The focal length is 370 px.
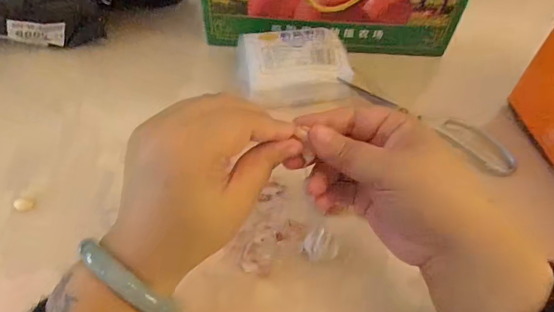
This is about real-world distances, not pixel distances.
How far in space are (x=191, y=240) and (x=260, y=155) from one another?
0.209 feet

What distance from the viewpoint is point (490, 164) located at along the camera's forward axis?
38.1 centimetres

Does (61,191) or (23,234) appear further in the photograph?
(61,191)

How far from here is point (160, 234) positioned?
0.667 feet

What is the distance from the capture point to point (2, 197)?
13.44 inches

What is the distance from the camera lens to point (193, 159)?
0.20 m

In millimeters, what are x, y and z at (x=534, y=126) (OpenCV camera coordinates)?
(275, -32, 399)

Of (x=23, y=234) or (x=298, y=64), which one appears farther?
(x=298, y=64)

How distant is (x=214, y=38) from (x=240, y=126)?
330 mm

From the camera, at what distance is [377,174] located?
224mm

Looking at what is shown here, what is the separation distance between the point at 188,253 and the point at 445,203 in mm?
151

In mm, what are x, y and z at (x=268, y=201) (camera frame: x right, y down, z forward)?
(-8, 43, 352)

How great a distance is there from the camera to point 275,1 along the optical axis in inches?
17.92

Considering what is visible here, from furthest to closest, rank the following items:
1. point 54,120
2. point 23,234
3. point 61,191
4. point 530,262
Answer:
point 54,120, point 61,191, point 23,234, point 530,262

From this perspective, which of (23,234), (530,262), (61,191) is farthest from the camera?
(61,191)

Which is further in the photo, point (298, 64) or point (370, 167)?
point (298, 64)

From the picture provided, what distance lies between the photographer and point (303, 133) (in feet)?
0.78

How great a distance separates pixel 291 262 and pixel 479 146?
23.7cm

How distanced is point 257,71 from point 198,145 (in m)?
0.23

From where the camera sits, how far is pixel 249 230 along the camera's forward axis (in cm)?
33.3

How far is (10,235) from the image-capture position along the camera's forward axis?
12.81 inches

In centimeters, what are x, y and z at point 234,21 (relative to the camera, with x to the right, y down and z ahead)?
(-5.4, -17.0, 47.5)

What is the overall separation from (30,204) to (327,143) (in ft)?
0.94
